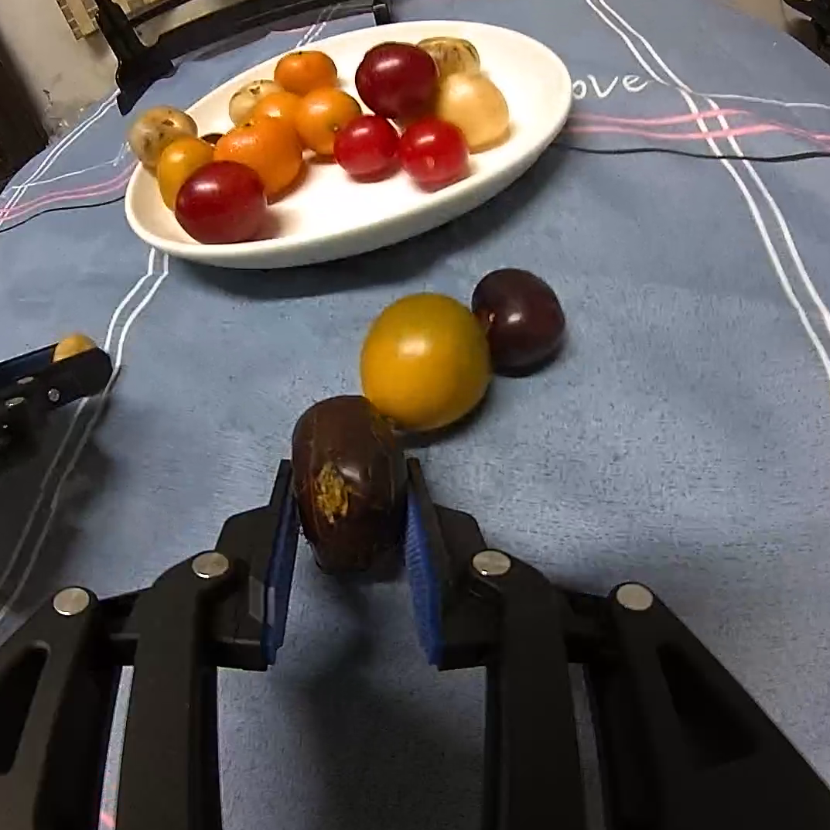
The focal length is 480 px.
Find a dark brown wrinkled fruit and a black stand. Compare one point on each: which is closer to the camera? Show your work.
Dark brown wrinkled fruit: at (348, 458), depth ~ 10.4 cm
Black stand: at (141, 63), depth ~ 51.2 cm
Depths: 10.4 < 51.2
Closer: dark brown wrinkled fruit
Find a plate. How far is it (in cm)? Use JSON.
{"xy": [541, 88], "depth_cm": 20.5}
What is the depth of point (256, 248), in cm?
16.7
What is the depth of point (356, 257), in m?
0.195
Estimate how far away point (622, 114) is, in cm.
20.4
